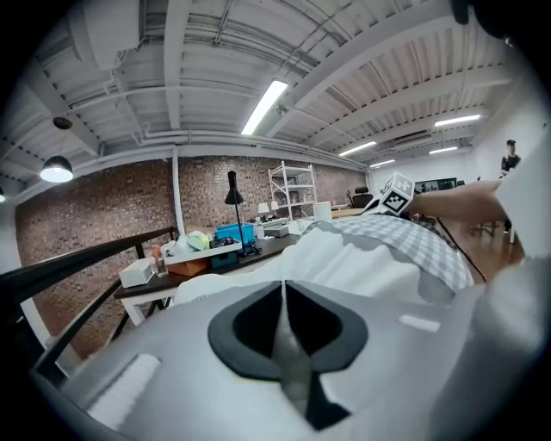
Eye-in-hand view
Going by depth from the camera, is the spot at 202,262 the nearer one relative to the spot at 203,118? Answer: yes
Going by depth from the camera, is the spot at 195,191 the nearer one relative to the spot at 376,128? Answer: yes
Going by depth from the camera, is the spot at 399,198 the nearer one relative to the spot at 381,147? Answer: yes
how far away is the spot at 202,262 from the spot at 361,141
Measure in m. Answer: Around 5.28 metres, point to point.
